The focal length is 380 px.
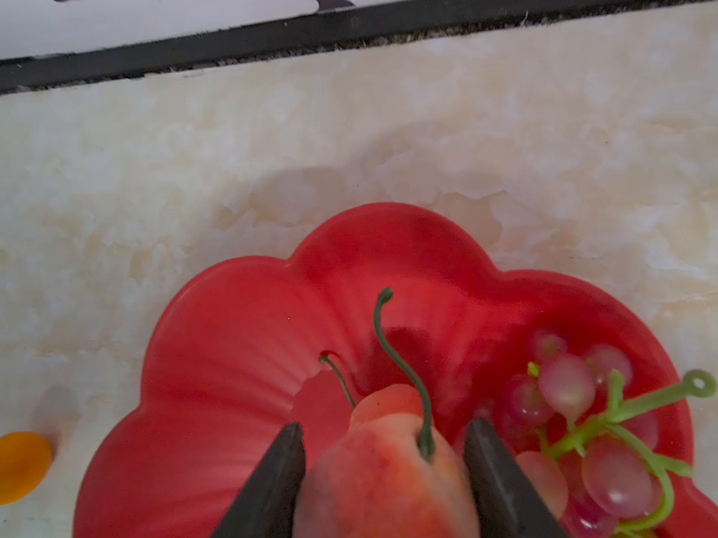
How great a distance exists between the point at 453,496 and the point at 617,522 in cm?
8.1

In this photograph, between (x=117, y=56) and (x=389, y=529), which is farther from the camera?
(x=117, y=56)

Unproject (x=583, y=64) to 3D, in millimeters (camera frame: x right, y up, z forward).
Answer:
(119, 102, 182)

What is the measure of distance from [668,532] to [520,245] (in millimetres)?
112

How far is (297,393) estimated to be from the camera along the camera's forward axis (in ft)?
0.689

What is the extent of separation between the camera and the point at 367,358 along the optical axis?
0.199 metres

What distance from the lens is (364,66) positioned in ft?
0.700

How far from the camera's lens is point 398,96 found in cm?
20.7

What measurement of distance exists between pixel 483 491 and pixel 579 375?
6.6 centimetres

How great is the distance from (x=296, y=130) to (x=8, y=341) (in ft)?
0.742

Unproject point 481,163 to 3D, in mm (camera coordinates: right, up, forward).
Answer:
(66, 54, 194)

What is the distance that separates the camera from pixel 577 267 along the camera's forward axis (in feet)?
0.589

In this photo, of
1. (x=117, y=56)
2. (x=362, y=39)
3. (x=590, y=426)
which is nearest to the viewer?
(x=590, y=426)

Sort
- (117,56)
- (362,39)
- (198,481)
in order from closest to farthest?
1. (198,481)
2. (362,39)
3. (117,56)

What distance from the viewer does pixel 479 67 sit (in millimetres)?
196

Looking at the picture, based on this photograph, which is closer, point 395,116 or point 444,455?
point 444,455

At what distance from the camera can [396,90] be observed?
0.681ft

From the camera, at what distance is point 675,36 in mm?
171

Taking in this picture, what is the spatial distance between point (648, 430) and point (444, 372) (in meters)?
0.085

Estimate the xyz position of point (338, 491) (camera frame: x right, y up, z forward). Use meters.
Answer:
(-0.004, -0.041, 0.081)

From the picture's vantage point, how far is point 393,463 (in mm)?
82

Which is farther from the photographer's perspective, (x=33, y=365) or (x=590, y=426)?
(x=33, y=365)

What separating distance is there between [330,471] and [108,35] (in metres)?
0.329
